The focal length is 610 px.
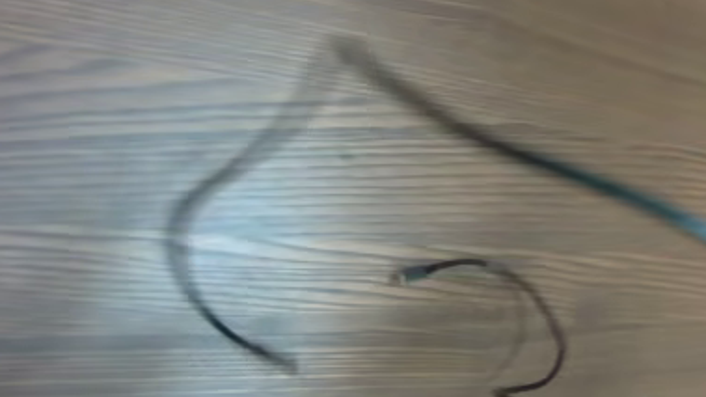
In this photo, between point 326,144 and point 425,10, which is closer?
point 326,144

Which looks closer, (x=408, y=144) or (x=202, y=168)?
(x=202, y=168)

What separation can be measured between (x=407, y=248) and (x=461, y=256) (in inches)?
2.09

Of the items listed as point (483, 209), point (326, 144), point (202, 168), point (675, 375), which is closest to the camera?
point (202, 168)

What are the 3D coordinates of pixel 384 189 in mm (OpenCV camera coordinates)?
(28, -7, 509)

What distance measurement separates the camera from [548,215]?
565 mm

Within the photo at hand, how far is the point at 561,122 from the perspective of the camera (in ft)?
1.915

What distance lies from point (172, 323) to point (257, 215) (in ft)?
0.323

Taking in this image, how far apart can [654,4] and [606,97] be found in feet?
0.457

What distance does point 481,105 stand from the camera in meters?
0.553

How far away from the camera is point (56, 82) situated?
1.430 feet

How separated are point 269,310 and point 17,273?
0.537 ft

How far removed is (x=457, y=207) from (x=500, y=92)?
0.120 metres

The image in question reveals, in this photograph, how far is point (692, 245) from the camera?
0.631 m

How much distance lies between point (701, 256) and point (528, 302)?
0.246 metres

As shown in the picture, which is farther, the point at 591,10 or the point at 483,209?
the point at 591,10

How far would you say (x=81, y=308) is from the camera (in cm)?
42.2

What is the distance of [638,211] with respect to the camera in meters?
0.606

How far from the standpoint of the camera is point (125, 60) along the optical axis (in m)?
0.452

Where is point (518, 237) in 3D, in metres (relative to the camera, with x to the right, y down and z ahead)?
(0.155, 0.036, 0.550)

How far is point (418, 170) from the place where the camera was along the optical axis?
52.2 centimetres

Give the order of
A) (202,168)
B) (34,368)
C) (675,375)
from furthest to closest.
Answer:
1. (675,375)
2. (202,168)
3. (34,368)

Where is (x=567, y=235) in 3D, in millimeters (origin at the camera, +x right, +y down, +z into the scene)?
(209, 36, 570)
